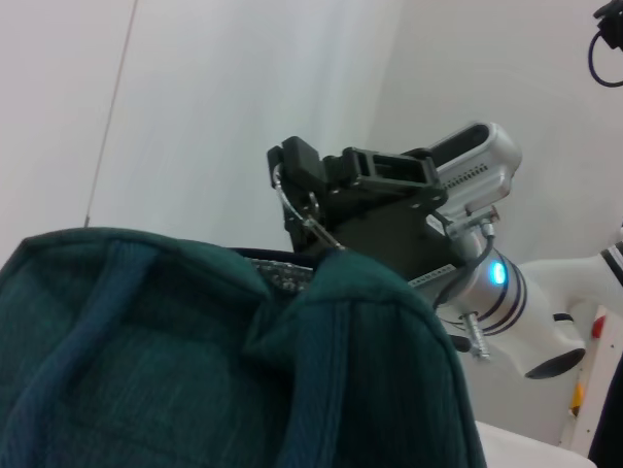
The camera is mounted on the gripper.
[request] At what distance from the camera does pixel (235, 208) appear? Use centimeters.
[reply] 87.5cm.
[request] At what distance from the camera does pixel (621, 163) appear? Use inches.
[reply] 51.2in.
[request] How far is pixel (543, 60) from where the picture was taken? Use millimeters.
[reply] 1310mm.
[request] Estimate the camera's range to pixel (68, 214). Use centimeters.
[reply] 57.2cm.
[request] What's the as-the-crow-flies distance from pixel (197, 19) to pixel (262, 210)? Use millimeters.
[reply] 350mm.
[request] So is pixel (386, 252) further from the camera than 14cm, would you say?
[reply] Yes.
